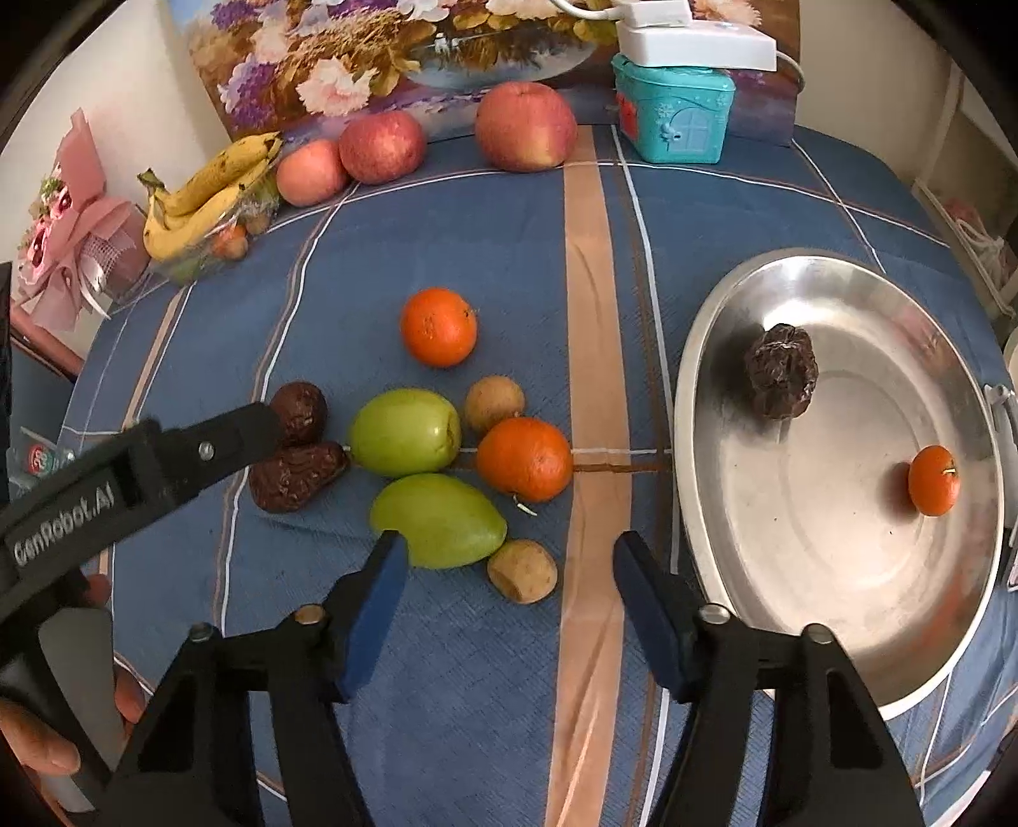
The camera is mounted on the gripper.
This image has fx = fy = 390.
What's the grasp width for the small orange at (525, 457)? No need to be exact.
about 4 cm
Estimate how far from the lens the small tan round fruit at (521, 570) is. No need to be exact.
about 14 cm
